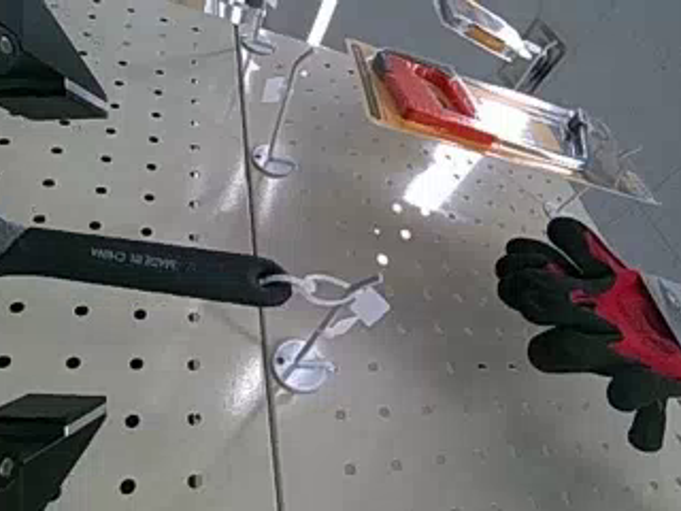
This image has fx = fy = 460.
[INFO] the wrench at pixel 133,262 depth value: 0.158m
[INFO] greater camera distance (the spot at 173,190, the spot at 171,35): the spot at 171,35
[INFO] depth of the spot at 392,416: 0.273m
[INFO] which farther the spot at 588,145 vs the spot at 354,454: the spot at 588,145
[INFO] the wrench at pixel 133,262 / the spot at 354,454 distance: 0.160m
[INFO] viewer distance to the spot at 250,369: 0.252m
